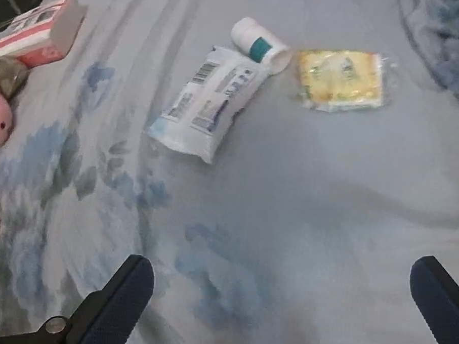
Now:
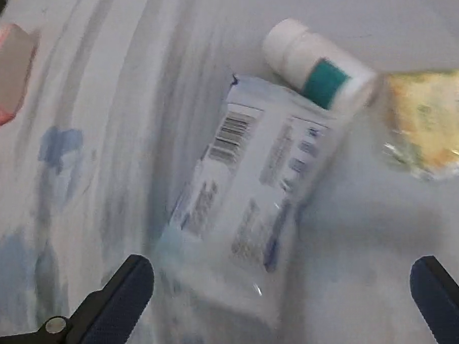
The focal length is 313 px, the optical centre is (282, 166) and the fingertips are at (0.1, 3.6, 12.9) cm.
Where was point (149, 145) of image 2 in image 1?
[155, 81]
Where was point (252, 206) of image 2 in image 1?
[208, 101]
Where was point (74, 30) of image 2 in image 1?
[115, 10]
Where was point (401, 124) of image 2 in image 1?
[301, 75]
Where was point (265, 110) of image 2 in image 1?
[225, 61]
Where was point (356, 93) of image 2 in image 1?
[274, 55]
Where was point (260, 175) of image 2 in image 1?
[215, 88]
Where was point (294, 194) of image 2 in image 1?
[231, 99]
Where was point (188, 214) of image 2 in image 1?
[173, 108]
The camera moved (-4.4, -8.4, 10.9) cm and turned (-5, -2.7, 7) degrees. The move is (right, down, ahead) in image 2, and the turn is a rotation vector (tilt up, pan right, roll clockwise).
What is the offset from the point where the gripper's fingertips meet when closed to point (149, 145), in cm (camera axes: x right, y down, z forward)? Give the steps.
Same point in image 1: (155, 81)
Lens distortion: too large to triangulate
Depth by eye ≈ 17.1 cm
Right of the camera ≈ -7.8 cm
Down from the camera ≈ -1.2 cm
From the fingertips = (right, down, depth) − fingertips = (-7.8, -1.2, 17.1) − (0.1, 3.6, 12.9) = (-7.9, -4.8, 4.2) cm
Would closing now pinch that exact spot? no
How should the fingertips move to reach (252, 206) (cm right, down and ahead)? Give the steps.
Same point in image 1: (208, 101)
Lens distortion: small
Corrected for the turn = (208, 101) rotated by (5, 2.7, -7) degrees = (213, 82)
Shift in y = 82 − 206 = -124 px
Pixels from centre = 82 − 166 = -84 px
Depth = (focal length × move down − pixels from centre × move ahead) ÷ shift = (313 × (-8.4) − (-84) × 10.9) ÷ (-124) = (-2629.2 − (-915.6)) ÷ (-124) = -1713.6 ÷ (-124) = 13.8 cm
Right of the camera = (x − centre x) × depth ÷ focal length = (252 − 282) × 13.8 ÷ 313 = -1.3 cm
Down from the camera = (y − centre y) × depth ÷ focal length = (206 − 166) × 13.8 ÷ 313 = 1.8 cm
From the fingertips = (right, down, depth) − fingertips = (-1.3, 1.8, 13.8) − (0.1, 3.6, 12.9) = (-1.4, -1.8, 0.9) cm
Would closing now pinch that exact spot? maybe
